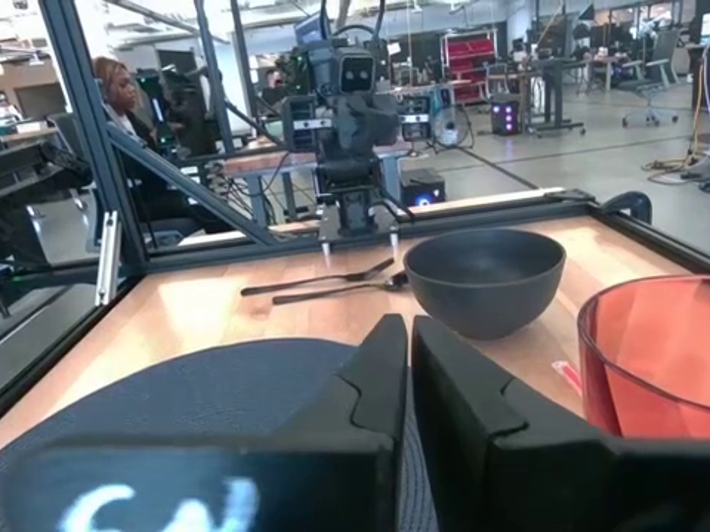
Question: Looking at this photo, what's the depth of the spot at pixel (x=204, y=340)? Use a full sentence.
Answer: The depth of the spot at pixel (x=204, y=340) is 55.4 centimetres.

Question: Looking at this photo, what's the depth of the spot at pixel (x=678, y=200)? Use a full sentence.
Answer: The depth of the spot at pixel (x=678, y=200) is 295.5 centimetres.

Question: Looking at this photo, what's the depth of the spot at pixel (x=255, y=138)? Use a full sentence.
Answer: The depth of the spot at pixel (x=255, y=138) is 233.3 centimetres.

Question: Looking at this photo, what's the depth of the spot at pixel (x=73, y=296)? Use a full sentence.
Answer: The depth of the spot at pixel (x=73, y=296) is 75.6 centimetres.

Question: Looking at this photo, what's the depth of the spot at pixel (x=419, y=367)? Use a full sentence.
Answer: The depth of the spot at pixel (x=419, y=367) is 9.3 centimetres.

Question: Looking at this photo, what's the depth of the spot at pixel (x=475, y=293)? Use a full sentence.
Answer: The depth of the spot at pixel (x=475, y=293) is 41.3 centimetres.

